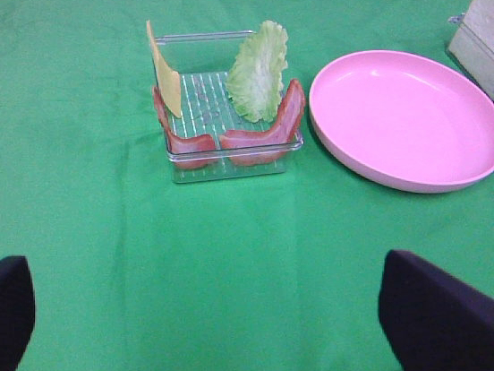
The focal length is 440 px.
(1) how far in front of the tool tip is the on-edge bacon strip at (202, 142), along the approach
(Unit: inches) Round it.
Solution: 13
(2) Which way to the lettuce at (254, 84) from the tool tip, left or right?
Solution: right
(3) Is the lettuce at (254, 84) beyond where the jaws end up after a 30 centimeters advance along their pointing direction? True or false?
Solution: true
